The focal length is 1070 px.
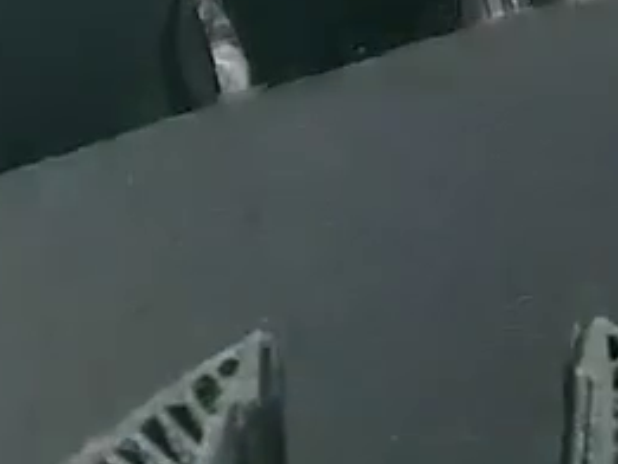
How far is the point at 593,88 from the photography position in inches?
15.16

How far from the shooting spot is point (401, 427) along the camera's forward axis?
309mm

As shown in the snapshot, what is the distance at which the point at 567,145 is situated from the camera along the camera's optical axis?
368mm

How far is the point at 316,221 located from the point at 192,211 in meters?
0.054

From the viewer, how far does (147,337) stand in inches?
14.49

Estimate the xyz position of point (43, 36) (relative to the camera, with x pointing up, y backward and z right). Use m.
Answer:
(0.103, -0.569, -0.139)

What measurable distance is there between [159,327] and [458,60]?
0.160 meters

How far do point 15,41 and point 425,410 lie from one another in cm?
34.6

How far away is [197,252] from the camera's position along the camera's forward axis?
1.284 ft

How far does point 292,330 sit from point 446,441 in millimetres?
70

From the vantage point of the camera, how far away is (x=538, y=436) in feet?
0.956

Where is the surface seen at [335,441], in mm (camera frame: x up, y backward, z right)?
(-61, -312, 8)

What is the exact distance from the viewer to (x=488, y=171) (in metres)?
0.371

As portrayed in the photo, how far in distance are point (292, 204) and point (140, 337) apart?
0.073m

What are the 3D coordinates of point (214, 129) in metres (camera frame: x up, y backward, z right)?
(0.043, -0.445, -0.039)

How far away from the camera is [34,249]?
16.75 inches

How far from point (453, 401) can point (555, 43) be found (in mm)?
168

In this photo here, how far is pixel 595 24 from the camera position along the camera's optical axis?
41.2 centimetres
